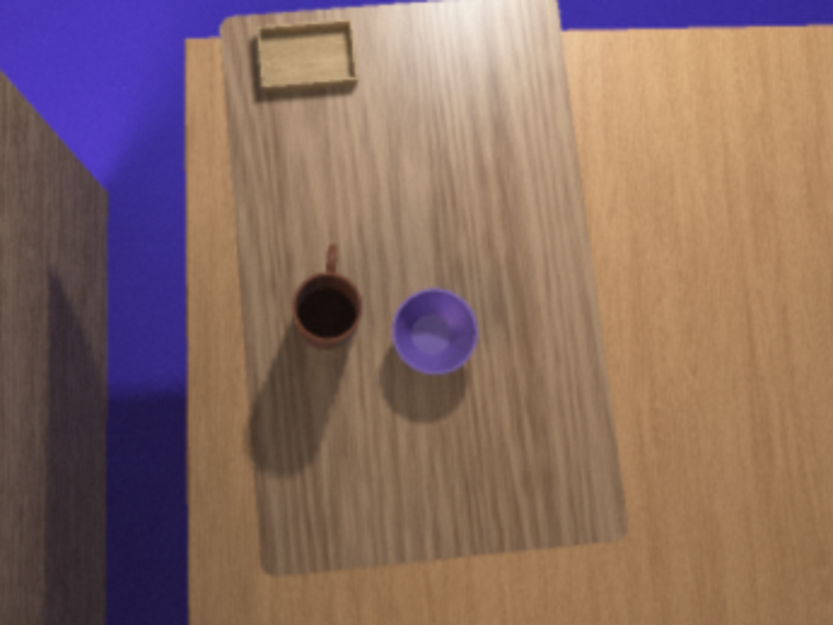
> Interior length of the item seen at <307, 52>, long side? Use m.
0.103
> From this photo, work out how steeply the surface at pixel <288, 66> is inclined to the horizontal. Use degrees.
0
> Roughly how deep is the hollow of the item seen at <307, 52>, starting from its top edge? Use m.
0.016
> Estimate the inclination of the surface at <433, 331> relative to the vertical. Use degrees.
89
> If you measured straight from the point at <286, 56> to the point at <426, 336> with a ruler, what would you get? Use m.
0.357
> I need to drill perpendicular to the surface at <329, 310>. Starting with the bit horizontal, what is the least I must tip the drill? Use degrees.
90
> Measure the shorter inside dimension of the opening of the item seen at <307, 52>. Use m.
0.067
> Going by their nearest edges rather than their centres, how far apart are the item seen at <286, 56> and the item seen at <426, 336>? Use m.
0.253
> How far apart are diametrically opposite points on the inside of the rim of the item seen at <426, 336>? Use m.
0.086
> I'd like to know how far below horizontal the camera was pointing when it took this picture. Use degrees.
81
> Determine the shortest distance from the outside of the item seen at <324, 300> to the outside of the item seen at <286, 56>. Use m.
0.195
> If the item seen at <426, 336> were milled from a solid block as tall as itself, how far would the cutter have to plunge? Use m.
0.038
